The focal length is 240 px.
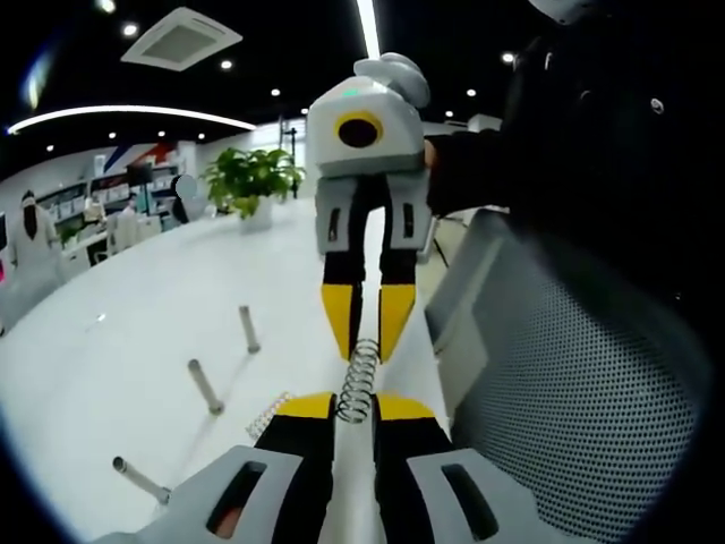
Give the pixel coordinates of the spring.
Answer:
(359, 381)

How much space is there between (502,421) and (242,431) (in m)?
0.21

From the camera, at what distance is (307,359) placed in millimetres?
241

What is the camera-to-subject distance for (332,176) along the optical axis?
168 mm

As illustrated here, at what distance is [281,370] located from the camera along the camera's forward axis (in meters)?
0.22

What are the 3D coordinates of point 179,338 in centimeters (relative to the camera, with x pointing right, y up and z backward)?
(-24.3, -7.9, -25.0)

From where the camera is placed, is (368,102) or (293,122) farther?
(293,122)

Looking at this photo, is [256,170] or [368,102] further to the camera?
[256,170]

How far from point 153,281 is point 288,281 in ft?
1.18

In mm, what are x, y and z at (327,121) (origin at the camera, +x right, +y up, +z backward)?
(-19, 93, -118)

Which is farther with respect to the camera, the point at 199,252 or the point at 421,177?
the point at 199,252

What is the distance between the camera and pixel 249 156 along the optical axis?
0.70 m

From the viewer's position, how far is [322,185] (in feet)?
0.56

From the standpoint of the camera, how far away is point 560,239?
0.16 meters

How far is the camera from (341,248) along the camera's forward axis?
6.09 inches

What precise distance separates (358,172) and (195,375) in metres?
0.20

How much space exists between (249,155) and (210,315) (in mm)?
654

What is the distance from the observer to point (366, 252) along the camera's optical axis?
573 mm
